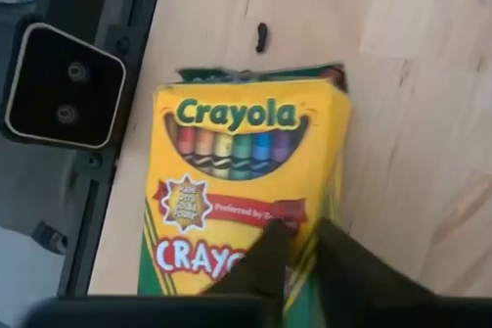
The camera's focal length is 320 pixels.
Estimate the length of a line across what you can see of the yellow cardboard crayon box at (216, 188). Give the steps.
Actual size ≈ 6.3 cm
Opposite edges: (147, 178), (333, 206)
Size in pixels = sqrt((333 - 147)^2 + (206 - 178)^2) = 188 px
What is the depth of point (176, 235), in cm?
10.6
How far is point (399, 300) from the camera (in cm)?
5.7
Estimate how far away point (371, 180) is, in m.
0.113
